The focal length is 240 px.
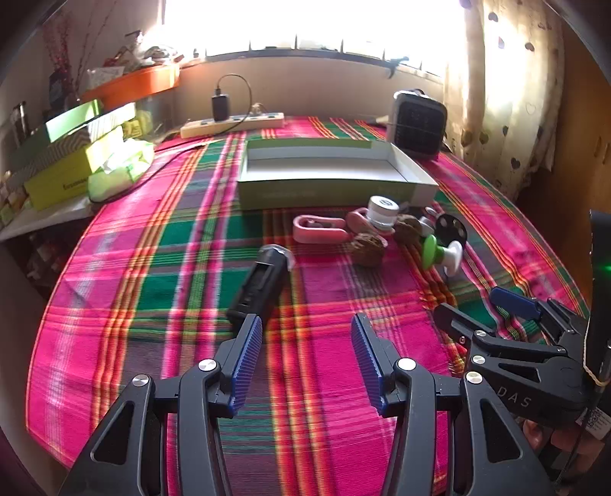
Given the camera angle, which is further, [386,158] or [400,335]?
[386,158]

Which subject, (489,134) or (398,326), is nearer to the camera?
(398,326)

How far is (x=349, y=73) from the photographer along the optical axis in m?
0.540

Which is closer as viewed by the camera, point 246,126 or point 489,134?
point 246,126

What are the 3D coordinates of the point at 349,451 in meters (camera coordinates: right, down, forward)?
(0.025, 0.109, 0.099)

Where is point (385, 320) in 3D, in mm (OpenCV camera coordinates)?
(59, 45, 162)

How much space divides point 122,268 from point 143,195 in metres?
0.147

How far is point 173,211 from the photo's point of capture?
0.245 metres

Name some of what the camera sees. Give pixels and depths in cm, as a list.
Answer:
- black cylinder (261,284): 15.3 cm
- green-and-white spool (443,253): 18.1 cm
- small white jar (382,211): 19.4 cm
- pink clip (319,229): 20.2 cm
- open green box (328,179): 22.8 cm
- power strip (233,124): 45.8 cm

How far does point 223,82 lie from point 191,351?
0.729 meters

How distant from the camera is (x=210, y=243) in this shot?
0.210 metres

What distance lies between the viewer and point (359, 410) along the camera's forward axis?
0.383 feet

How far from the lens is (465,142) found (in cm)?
47.2

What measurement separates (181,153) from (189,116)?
355 millimetres

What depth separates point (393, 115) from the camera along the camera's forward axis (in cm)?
36.1

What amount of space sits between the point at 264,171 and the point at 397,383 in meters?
0.304

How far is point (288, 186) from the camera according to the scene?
228 millimetres

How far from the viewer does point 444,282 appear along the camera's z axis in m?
0.189
